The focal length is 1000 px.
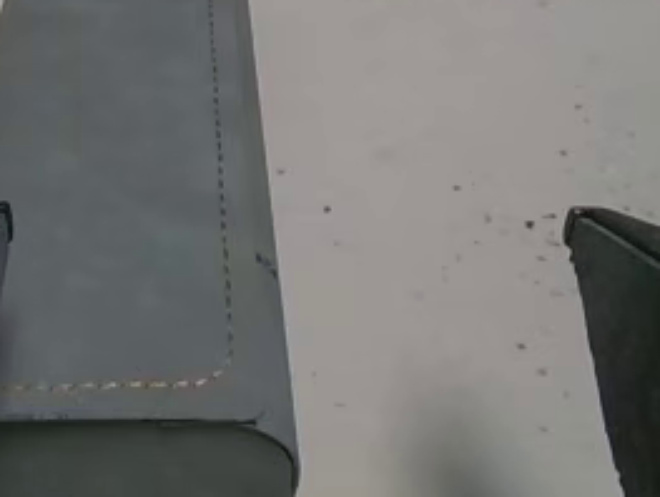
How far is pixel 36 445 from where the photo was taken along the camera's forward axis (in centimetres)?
13.5

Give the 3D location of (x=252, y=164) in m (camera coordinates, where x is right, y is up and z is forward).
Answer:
(-0.014, 0.015, 0.179)

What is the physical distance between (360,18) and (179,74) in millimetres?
79

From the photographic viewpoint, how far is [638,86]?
0.780ft

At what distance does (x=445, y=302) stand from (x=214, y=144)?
51mm

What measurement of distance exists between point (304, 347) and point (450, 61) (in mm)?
97

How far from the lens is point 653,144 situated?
0.223 meters

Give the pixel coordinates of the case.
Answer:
(124, 166)

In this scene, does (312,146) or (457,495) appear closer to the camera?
(457,495)

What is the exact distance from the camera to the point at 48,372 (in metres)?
0.137

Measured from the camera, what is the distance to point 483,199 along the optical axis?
0.676 ft

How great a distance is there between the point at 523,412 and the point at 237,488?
0.052 m

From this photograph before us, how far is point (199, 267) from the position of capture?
0.153 metres

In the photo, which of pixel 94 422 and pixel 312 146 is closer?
pixel 94 422

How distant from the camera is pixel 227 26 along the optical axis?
0.206 meters

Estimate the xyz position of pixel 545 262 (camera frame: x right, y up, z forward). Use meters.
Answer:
(0.040, -0.002, 0.195)

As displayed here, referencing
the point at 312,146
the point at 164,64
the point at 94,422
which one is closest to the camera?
the point at 94,422

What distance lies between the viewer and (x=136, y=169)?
16.8 cm
